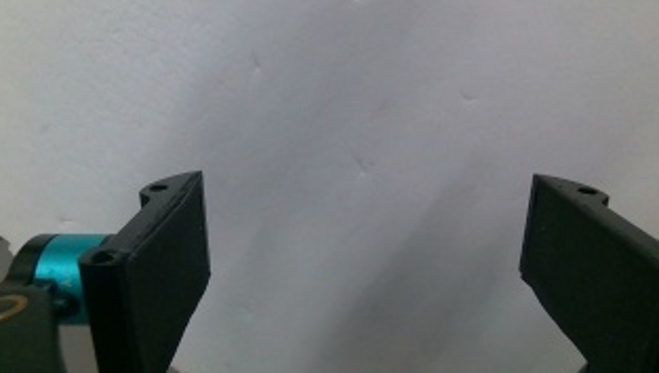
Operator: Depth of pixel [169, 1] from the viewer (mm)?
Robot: Approximately 143 mm
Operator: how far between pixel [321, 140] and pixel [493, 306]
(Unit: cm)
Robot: Approximately 7.2 cm
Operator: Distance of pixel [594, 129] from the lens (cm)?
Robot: Approximately 12.6 cm
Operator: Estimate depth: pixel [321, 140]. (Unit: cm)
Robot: Approximately 14.0 cm
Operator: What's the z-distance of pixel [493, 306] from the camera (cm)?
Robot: Approximately 13.7 cm
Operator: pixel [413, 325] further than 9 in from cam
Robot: No
